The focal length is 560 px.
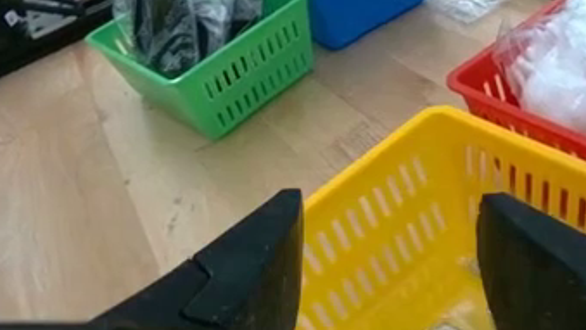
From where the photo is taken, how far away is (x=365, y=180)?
0.216m

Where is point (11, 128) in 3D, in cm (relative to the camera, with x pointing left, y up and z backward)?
(23.5, 3.2, -48.2)

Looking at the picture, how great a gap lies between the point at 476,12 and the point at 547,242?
0.334 m

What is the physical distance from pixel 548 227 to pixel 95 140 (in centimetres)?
37.9

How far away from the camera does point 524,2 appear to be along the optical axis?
0.365 metres

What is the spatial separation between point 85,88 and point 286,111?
223 millimetres

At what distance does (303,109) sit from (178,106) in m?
0.078

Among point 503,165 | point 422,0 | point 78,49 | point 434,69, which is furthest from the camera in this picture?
point 78,49

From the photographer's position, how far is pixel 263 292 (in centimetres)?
7.5

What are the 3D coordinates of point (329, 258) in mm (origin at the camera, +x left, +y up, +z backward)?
(-14, -35, -214)

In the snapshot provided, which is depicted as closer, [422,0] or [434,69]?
[434,69]

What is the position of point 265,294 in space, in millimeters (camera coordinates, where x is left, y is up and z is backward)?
(3, -17, -75)

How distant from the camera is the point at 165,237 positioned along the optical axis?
31.1cm

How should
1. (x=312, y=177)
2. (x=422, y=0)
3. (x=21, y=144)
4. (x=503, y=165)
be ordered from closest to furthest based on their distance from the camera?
1. (x=503, y=165)
2. (x=312, y=177)
3. (x=422, y=0)
4. (x=21, y=144)

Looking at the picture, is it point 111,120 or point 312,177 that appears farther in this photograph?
point 111,120

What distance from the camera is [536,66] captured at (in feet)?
0.753

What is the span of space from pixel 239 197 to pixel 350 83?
10.9 cm

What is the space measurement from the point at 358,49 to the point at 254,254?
334 mm

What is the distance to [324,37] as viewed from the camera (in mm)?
392

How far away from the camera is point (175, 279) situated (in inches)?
2.83

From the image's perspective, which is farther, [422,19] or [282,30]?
[422,19]

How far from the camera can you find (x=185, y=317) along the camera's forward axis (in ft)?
0.202

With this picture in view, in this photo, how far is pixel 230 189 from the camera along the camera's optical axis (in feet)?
1.058
